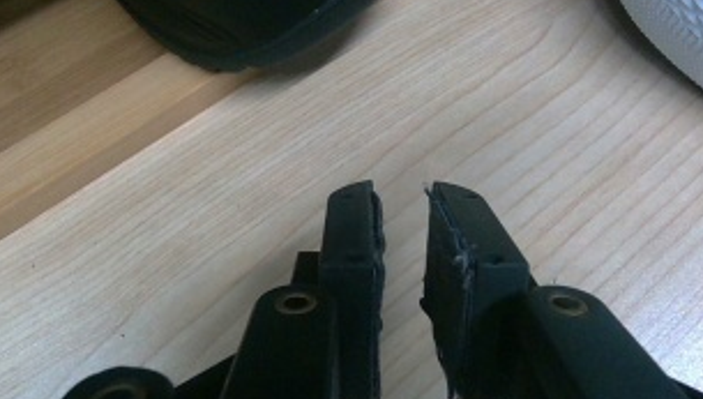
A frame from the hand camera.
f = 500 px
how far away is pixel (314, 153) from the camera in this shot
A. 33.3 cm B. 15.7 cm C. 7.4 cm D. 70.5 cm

B

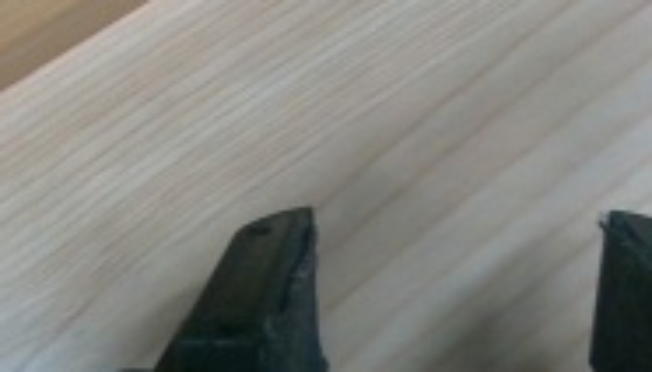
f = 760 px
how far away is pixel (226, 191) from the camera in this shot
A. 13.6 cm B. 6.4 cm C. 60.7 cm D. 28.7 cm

A

